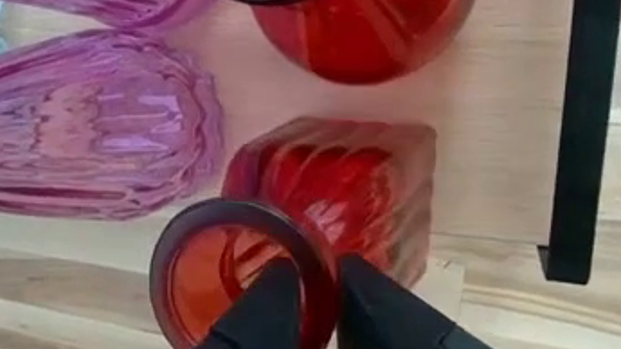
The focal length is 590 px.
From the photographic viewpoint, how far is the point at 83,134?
171 millimetres

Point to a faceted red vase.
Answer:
(330, 189)

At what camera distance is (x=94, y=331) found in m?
0.429

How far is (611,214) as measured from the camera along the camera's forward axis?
1.063 feet

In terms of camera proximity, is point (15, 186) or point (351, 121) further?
point (351, 121)

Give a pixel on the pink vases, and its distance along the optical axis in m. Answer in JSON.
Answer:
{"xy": [35, 128], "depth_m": 0.158}

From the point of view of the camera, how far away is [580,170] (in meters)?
0.161

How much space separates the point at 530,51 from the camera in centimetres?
18.8

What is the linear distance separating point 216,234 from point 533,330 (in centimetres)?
28.5

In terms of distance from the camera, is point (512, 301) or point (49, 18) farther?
point (512, 301)

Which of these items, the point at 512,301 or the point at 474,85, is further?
the point at 512,301

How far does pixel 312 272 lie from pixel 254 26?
0.133 m

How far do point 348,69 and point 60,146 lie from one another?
86 mm

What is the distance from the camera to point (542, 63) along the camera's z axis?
187 millimetres

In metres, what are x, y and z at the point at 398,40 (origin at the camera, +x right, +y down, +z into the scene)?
(0.023, -0.035, 0.157)

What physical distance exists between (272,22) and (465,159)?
0.078 m

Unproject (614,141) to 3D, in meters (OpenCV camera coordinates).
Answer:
(0.158, -0.017, 0.319)

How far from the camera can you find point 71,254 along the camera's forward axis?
1.398 feet

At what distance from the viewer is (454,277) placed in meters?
0.351
